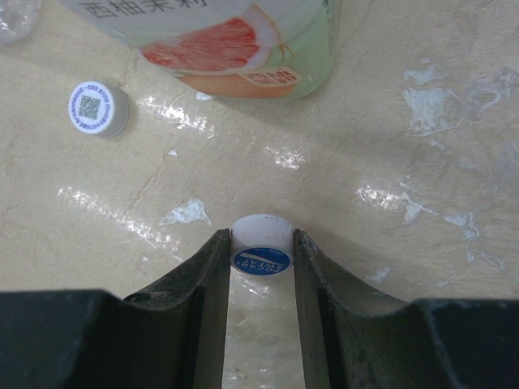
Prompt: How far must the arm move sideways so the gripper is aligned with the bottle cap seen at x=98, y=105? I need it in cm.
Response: left 8.9

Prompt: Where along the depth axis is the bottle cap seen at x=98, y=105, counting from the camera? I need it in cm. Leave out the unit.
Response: 17.1

